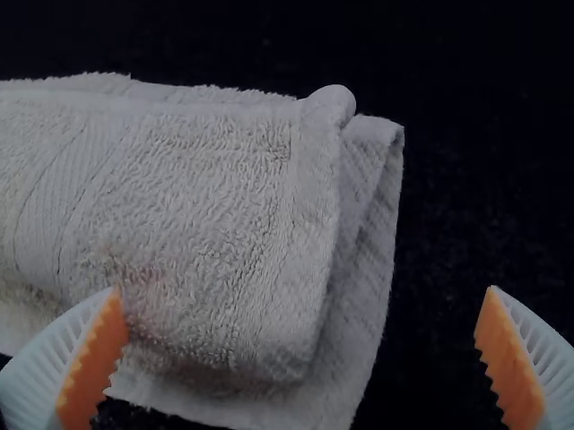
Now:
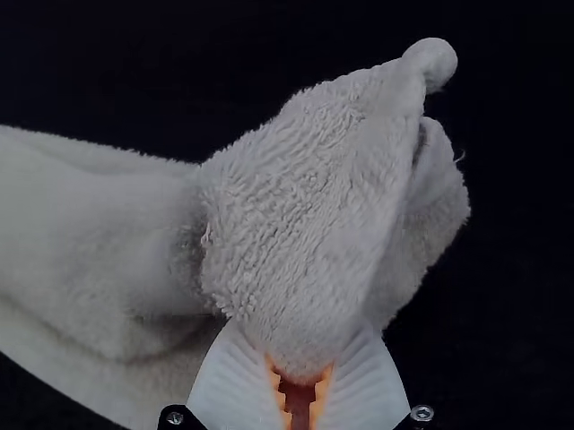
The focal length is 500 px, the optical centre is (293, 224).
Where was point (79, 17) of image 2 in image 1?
out of view
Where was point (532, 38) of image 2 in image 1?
out of view
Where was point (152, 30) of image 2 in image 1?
out of view
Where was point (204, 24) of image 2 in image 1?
out of view
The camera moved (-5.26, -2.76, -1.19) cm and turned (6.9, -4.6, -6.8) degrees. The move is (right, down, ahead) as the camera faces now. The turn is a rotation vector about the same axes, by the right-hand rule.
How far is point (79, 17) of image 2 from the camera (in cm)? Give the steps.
Match in image 1: out of view, so can't triangulate
Depth ≈ 30.4 cm
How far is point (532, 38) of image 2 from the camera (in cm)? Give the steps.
Match in image 1: out of view, so can't triangulate
Depth ≈ 26.3 cm
